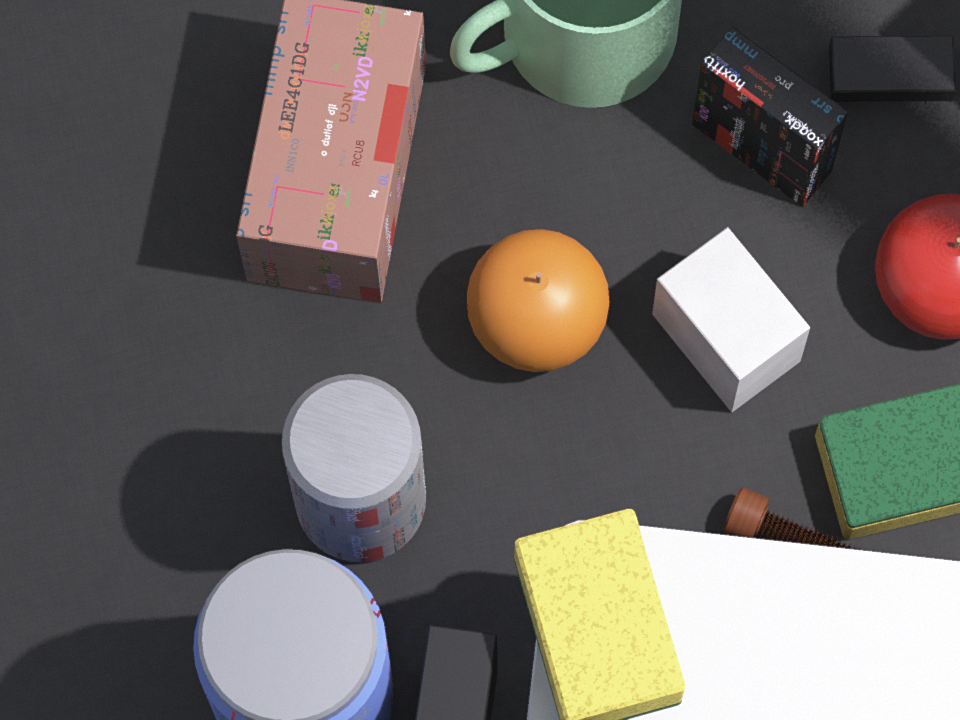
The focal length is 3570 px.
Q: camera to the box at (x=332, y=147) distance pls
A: 1.78 metres
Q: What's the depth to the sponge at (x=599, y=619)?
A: 1.65 metres
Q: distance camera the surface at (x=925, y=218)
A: 1.78 metres
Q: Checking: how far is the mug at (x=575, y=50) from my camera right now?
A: 1.79 metres
